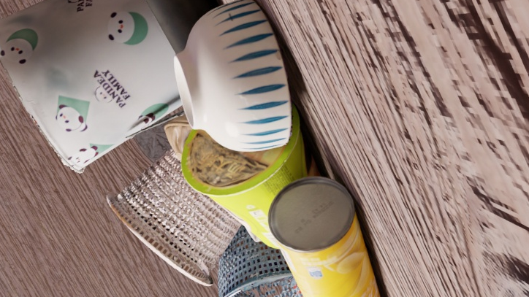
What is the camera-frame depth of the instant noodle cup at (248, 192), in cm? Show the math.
Opposite edges: (192, 130), (279, 248)
True span parallel to the image plane ≈ 13.3 cm
Apparent span = √((279 - 192)² + (248 - 130)²) = 147 px
Focal length ≈ 670 px
Depth = focal length × true span / apparent span = 670 × 13.3 / 147 = 60.6 cm
